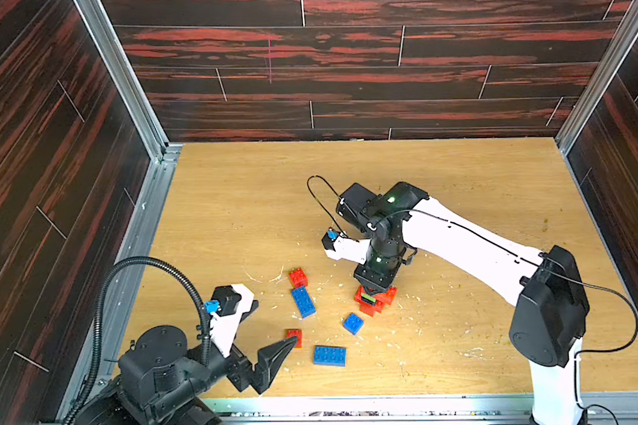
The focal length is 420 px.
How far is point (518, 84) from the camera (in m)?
1.091
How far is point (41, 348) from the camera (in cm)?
78.3
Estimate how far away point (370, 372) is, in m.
0.839
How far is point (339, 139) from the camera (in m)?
1.239
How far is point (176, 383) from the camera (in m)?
0.504
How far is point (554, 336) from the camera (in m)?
0.491
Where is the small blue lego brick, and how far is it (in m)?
(353, 323), 0.884 m
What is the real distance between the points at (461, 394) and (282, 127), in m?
0.814
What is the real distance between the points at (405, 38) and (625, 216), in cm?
66.3
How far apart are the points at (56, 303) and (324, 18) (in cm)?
80.4
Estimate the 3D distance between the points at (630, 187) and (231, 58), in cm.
97.9
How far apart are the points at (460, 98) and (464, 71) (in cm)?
8.6
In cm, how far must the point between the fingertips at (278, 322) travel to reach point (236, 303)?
12.4
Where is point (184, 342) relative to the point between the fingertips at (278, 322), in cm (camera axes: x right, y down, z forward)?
-8.8, -2.8, -16.1
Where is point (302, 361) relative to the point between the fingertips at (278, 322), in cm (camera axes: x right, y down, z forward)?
2.2, 13.7, 18.8
